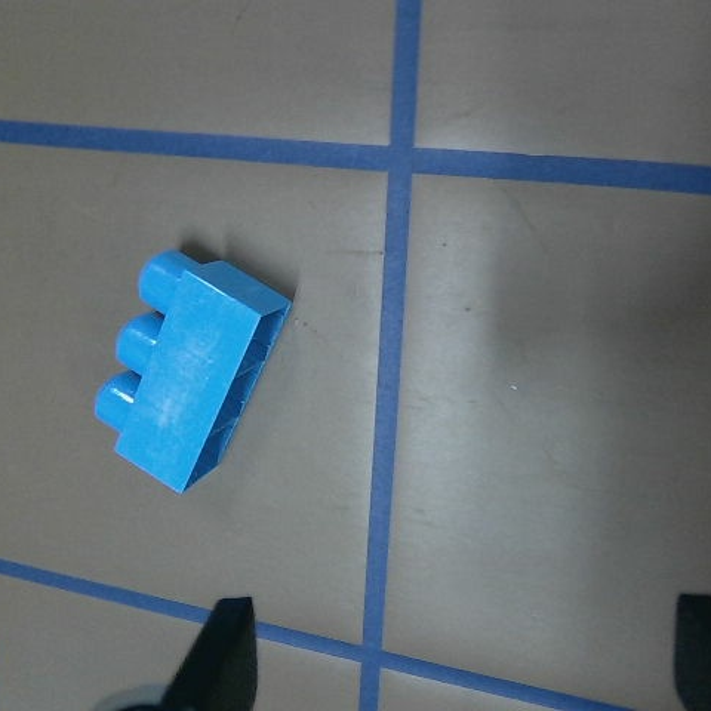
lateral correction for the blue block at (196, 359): Left.
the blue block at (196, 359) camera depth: 28.5 cm.
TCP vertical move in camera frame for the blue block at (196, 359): Up.
